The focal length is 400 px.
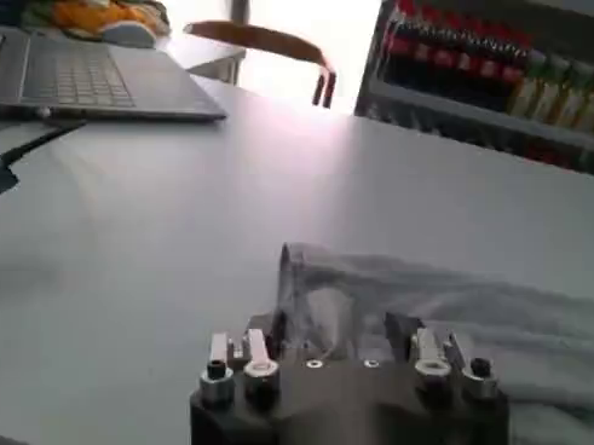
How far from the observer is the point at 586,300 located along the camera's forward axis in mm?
307

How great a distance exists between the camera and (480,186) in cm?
48.6

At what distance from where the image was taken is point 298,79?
6.325ft

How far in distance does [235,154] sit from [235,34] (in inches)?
54.97

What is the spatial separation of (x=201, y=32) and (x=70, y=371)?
5.178ft

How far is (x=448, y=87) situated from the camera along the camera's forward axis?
1.284m

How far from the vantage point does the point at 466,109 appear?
126.9cm

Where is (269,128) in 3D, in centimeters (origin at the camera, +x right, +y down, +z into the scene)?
(-3.6, -12.1, 52.2)

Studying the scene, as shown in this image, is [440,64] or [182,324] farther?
[440,64]

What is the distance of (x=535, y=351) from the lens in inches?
9.45

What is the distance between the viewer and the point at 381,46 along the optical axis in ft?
4.421

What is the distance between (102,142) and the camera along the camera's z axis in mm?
389

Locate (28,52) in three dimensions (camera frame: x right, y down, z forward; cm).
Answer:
(-36.2, -22.9, 55.1)

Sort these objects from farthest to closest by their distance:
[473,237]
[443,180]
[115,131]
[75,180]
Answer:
[443,180] → [115,131] → [473,237] → [75,180]

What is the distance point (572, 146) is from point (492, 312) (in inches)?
61.89

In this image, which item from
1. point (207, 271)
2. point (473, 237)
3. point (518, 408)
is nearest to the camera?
point (518, 408)

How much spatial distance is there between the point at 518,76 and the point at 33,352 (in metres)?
1.414

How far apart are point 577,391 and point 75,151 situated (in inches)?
16.29

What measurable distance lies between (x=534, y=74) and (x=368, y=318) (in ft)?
4.291

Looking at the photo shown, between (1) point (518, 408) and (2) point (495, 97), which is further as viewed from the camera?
(2) point (495, 97)

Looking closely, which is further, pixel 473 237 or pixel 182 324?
pixel 473 237

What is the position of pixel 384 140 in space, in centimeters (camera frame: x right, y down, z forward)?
(12.5, -11.7, 57.1)

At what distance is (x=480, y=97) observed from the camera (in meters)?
1.280
